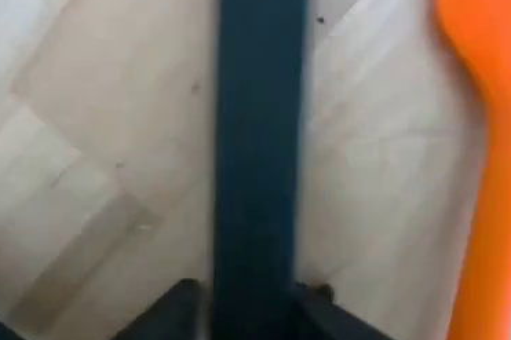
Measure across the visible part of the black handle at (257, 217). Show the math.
Real size ≈ 1.5 cm
Edges: (215, 216), (293, 218)
Size in pixels = √((293 - 215)² + (218 - 216)²) = 78 px
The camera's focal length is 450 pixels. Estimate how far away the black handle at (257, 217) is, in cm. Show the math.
Distance = focal length × real size / size in pixels = 450 × 1.5 / 78 = 8.7 cm
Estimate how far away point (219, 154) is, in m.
0.085
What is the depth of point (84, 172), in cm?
9.0
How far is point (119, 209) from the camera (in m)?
0.091
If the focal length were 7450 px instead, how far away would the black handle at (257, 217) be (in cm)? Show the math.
Distance = focal length × real size / size in pixels = 7450 × 1.5 / 78 = 143.3 cm
